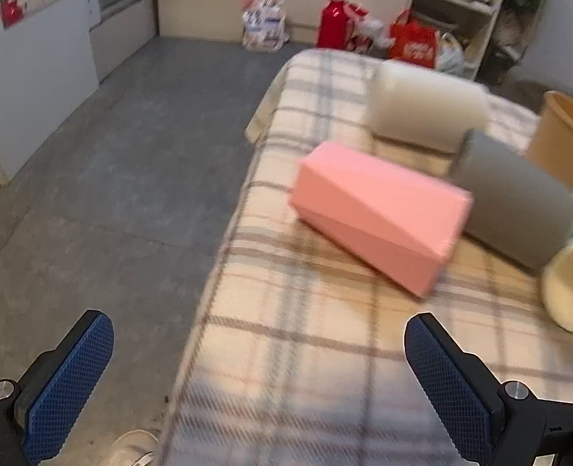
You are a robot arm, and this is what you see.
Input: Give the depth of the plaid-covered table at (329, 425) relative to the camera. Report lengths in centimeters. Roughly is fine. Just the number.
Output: 16
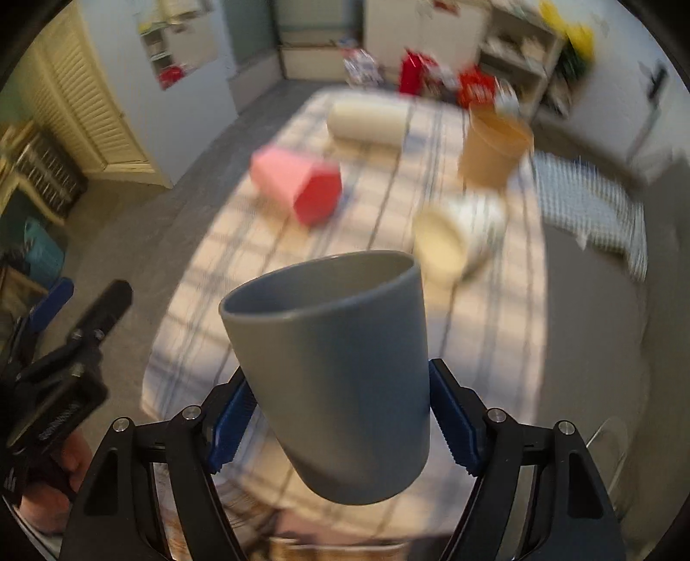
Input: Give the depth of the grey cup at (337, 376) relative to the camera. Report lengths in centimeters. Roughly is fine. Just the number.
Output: 7
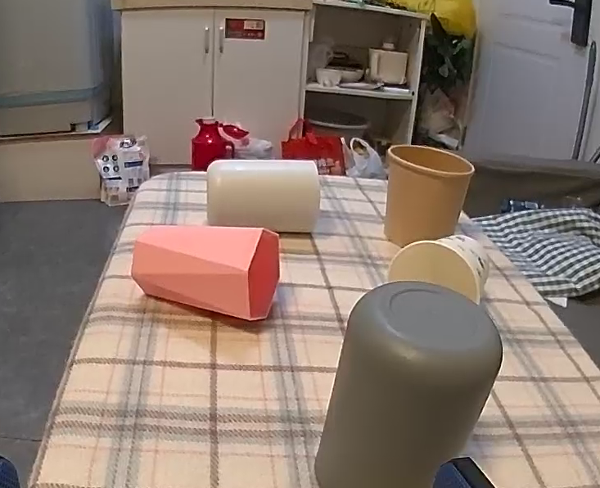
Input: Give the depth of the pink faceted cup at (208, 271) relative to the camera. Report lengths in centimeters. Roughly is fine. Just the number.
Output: 33
